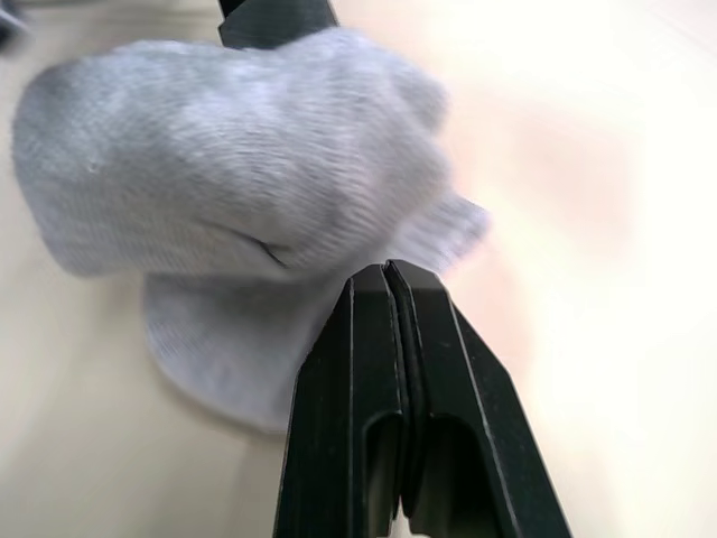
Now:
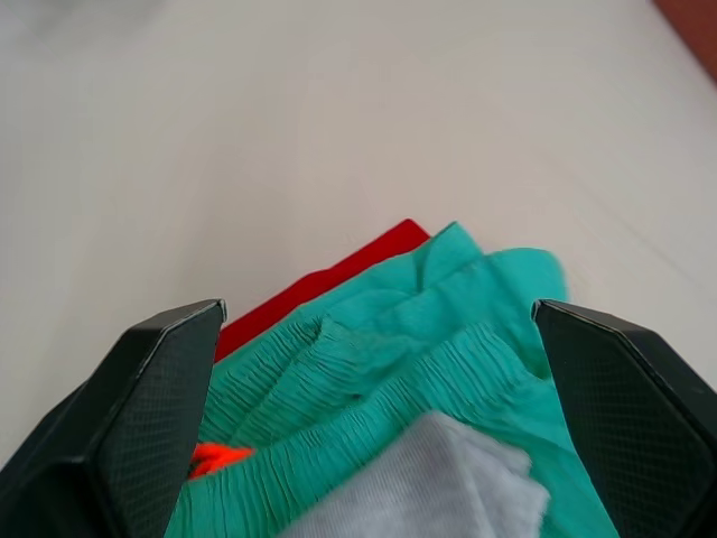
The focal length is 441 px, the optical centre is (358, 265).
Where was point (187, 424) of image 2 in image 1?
on the gripper
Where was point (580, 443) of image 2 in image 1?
on the gripper
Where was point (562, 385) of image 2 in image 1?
on the gripper
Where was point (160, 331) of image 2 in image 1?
on the gripper
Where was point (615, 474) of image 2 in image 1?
on the gripper
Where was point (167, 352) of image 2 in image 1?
on the gripper
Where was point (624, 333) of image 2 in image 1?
on the gripper
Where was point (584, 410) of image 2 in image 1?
on the gripper
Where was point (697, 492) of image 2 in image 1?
on the gripper
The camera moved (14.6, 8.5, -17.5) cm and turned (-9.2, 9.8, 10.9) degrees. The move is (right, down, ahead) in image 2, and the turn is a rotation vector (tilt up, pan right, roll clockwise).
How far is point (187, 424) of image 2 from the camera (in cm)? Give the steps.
In image 1: it moves with the camera, so can't triangulate
Depth ≈ 8.0 cm
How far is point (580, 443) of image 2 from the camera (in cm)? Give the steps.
In image 1: it moves with the camera, so can't triangulate
Depth ≈ 8.2 cm
